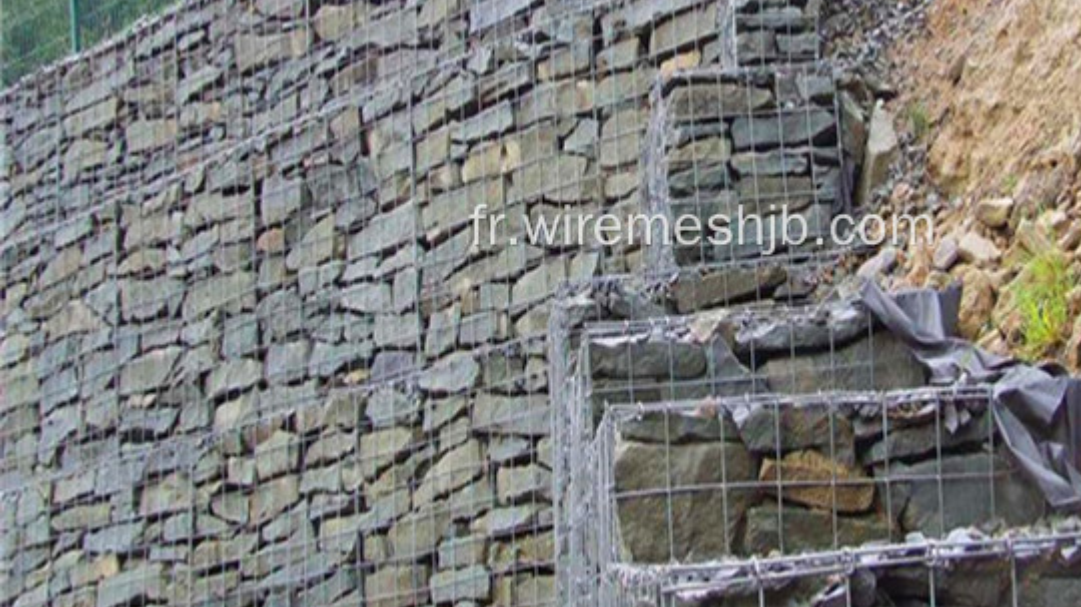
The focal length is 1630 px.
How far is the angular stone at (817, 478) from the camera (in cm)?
459.0
